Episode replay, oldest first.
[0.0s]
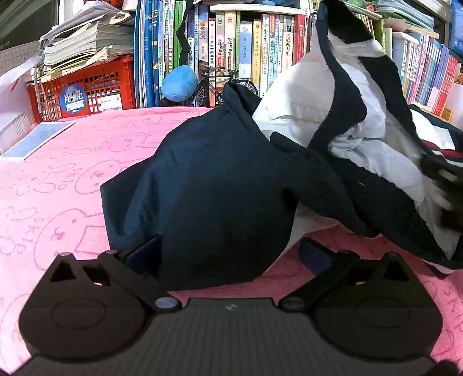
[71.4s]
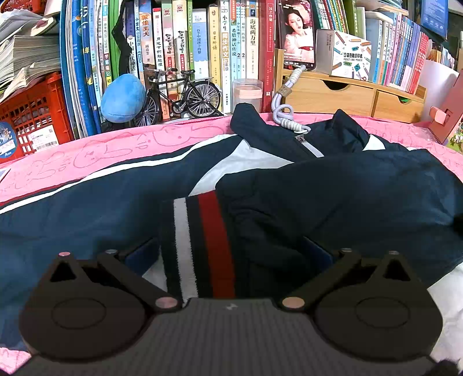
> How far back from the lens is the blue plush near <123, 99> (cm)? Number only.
26.3
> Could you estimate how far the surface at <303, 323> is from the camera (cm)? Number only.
4.9
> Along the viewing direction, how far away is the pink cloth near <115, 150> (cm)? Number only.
27.6
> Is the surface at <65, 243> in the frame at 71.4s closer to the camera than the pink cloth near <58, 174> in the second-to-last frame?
Yes
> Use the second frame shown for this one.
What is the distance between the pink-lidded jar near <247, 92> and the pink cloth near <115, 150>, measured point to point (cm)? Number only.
22.7
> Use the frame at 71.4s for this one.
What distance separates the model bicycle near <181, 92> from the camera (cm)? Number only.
34.2
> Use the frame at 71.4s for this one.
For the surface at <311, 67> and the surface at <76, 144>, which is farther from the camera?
surface at <311, 67>
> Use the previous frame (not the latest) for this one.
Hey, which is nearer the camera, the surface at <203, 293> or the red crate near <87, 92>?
surface at <203, 293>
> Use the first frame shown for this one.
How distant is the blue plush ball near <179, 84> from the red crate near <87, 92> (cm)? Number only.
24.0
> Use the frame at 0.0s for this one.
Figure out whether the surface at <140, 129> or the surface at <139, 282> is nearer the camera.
surface at <139, 282>
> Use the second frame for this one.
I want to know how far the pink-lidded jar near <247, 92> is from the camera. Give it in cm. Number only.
33.6
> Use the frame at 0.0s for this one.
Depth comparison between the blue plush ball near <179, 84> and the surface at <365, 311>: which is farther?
blue plush ball near <179, 84>
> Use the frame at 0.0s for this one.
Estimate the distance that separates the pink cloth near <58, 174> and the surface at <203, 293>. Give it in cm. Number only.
26.7
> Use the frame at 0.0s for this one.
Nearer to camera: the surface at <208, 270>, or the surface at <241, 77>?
surface at <208, 270>
